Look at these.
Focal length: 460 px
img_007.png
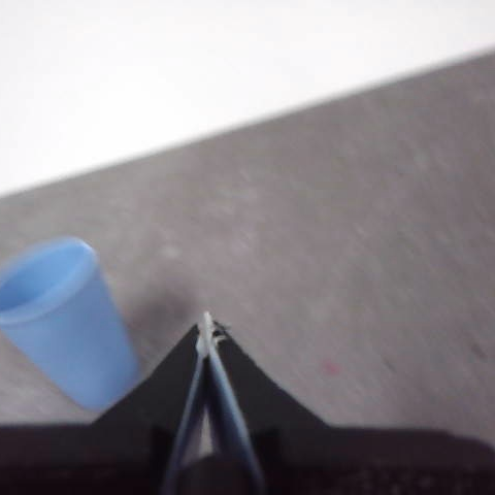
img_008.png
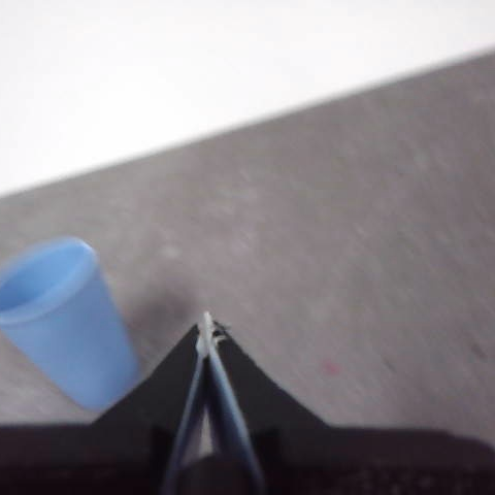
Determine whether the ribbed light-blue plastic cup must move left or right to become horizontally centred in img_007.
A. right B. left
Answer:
A
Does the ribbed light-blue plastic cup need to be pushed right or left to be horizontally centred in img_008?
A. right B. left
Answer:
A
